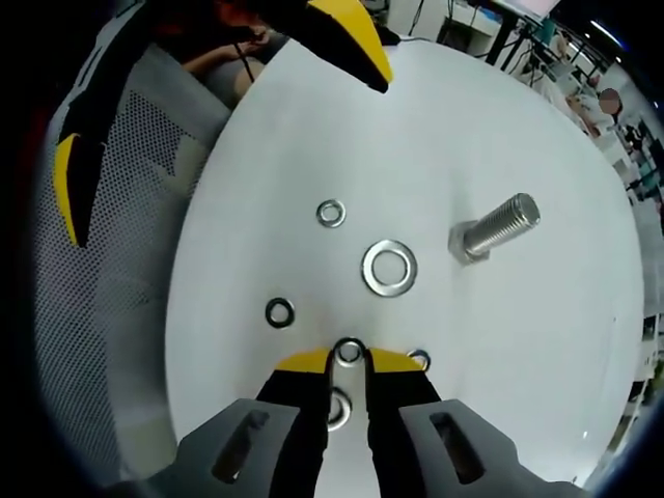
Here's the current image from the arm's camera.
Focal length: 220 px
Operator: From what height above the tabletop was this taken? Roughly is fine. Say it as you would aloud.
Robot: One hundred thirty-five millimetres.
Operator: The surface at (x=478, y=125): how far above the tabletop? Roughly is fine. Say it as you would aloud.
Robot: Zero millimetres.
